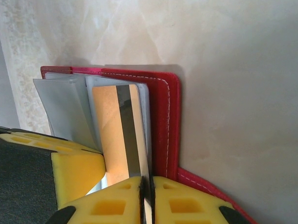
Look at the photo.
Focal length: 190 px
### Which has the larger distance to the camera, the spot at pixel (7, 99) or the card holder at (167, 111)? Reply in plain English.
Out of the spot at pixel (7, 99) and the card holder at (167, 111), the one further from the camera is the spot at pixel (7, 99).

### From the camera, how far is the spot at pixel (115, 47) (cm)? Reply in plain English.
Relative to the camera, the spot at pixel (115, 47) sits at a depth of 10.4 cm.

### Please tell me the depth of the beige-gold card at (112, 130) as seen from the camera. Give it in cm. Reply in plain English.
The beige-gold card at (112, 130) lies at roughly 11.2 cm from the camera.

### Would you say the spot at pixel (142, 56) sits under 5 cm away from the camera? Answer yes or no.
No

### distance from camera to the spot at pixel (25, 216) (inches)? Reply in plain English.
Along the camera's viewing axis, the spot at pixel (25, 216) is 3.8 in out.

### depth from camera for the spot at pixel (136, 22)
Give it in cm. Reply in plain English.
The spot at pixel (136, 22) appears at a camera distance of 8.8 cm.

